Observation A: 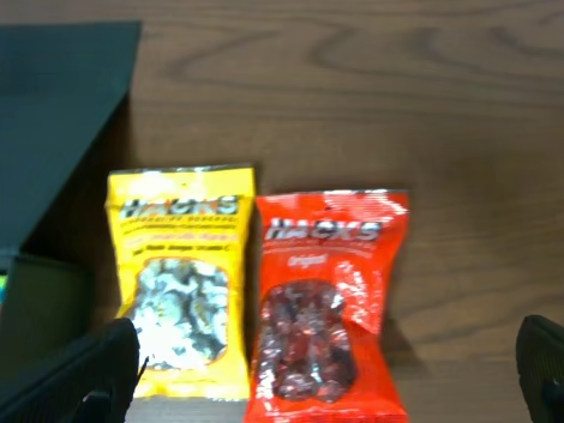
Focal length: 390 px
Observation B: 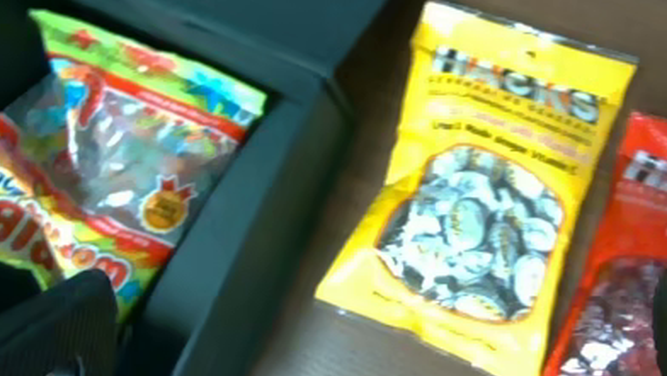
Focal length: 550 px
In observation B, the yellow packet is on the right.
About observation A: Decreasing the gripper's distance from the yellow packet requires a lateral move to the left.
